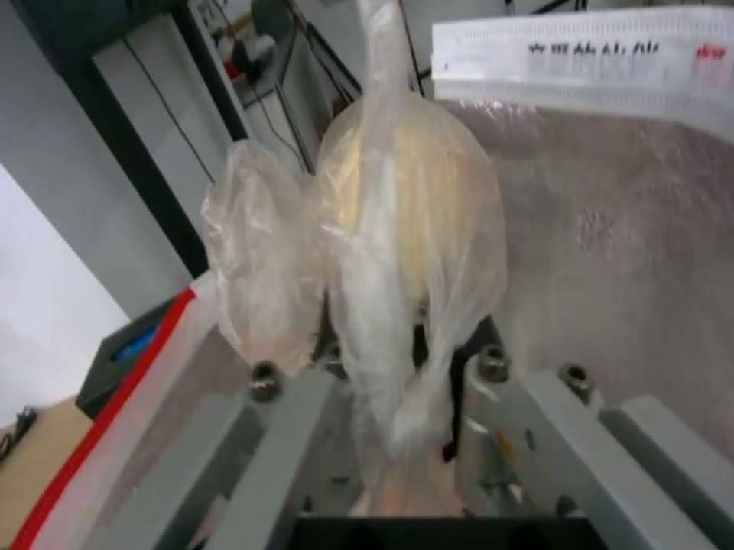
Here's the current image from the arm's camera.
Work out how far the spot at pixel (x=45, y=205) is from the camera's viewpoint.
62.5 cm
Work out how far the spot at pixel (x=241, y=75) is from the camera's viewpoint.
186.2 cm
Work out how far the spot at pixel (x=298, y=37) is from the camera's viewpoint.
243.3 cm
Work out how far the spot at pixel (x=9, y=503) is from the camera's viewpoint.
69.0 cm
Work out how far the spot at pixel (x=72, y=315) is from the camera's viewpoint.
70.7 cm
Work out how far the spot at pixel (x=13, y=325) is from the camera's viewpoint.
70.4 cm
